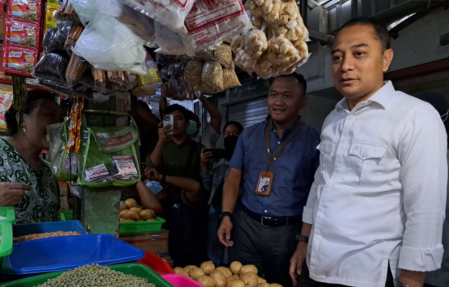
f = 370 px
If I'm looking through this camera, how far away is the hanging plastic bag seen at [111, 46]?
4.4 ft
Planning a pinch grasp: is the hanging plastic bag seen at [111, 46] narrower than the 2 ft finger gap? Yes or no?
yes
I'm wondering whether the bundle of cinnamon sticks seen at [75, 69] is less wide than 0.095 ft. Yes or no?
no
